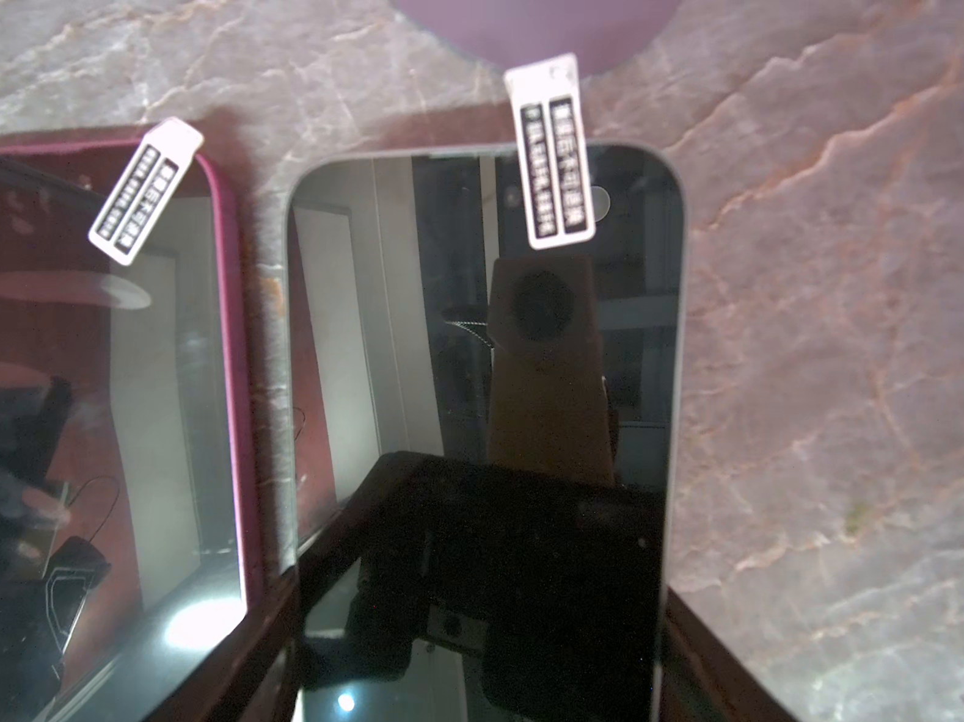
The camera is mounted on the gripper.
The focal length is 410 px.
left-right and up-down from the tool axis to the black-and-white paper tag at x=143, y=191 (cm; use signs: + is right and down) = -6.4, -7.7
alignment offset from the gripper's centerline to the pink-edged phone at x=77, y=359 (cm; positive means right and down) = -8.0, -4.7
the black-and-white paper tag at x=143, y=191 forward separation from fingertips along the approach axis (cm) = 2.9
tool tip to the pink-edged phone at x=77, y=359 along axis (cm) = 1.7
